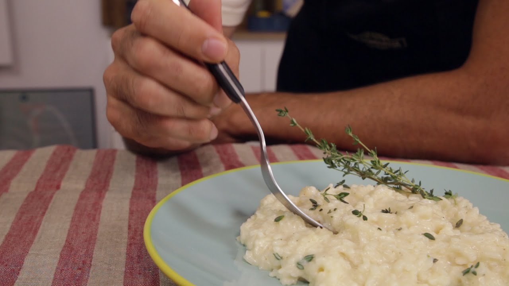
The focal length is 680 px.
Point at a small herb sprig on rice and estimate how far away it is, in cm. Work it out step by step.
Location: (364, 163)
Edge pixels: (277, 114), (454, 197)
Apparent span = sqrt((454 - 277)^2 + (197 - 114)^2) = 195 px
Real span: about 10.0 cm
Depth = focal length * real span / apparent span = 680 * 10.0 / 195 = 34.9 cm
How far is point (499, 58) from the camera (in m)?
0.461
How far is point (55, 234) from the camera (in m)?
0.345
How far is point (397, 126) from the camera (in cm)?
48.0
